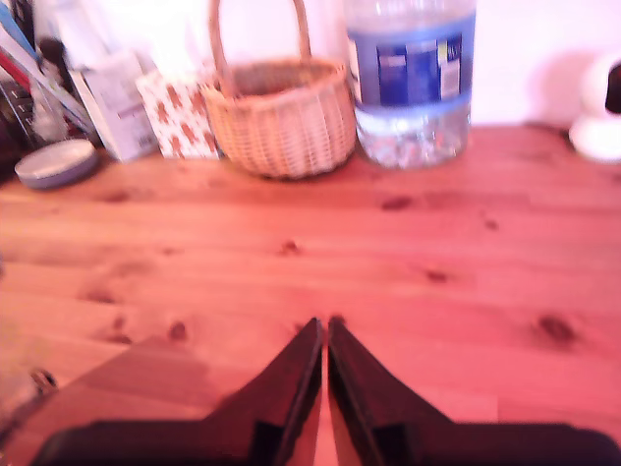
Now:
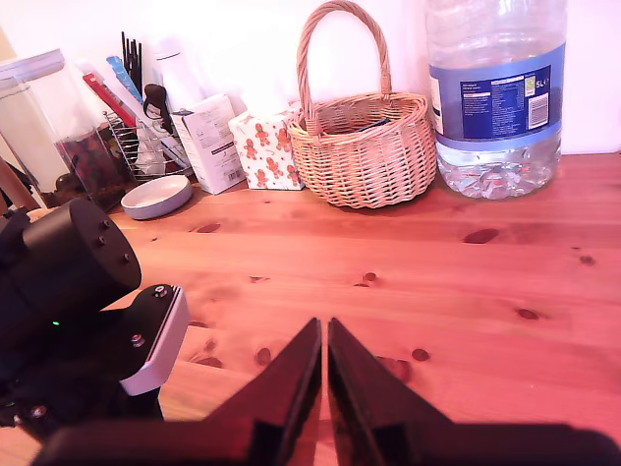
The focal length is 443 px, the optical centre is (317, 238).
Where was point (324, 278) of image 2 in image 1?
[243, 249]
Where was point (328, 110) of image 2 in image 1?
[245, 72]
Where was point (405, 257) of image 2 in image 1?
[324, 225]
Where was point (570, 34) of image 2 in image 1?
[481, 4]
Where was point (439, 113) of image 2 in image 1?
[357, 79]
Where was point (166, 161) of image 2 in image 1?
[67, 124]
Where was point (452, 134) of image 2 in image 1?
[370, 101]
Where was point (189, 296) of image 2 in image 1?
[95, 272]
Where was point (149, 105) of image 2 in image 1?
[45, 61]
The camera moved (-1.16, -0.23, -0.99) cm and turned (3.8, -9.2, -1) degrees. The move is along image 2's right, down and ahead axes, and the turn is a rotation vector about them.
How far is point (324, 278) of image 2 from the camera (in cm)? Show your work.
Same point in image 1: (243, 249)
Lens distortion: small
Without the rotation = (243, 249) rotated by (-3.8, 9.2, 1) degrees = (314, 278)
Disparity in x = 314 − 324 = -10 px
Pixels from centre = 314 − 317 = -3 px
Depth = (focal length × move right − pixels from centre × move ahead) ÷ disparity = (443 × (-1.16) − (-3) × (-0.99)) ÷ (-10) = (-513.88 − 2.97) ÷ (-10) = -516.85 ÷ (-10) = 51.7 cm
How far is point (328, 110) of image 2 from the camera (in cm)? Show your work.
Same point in image 1: (245, 72)
Lens distortion: small
Without the rotation = (245, 72) rotated by (-3.8, 9.2, 1) degrees = (320, 106)
Disparity in x = 320 − 328 = -8 px, too small to triangulate
Estimated depth ≈ 72.4 cm
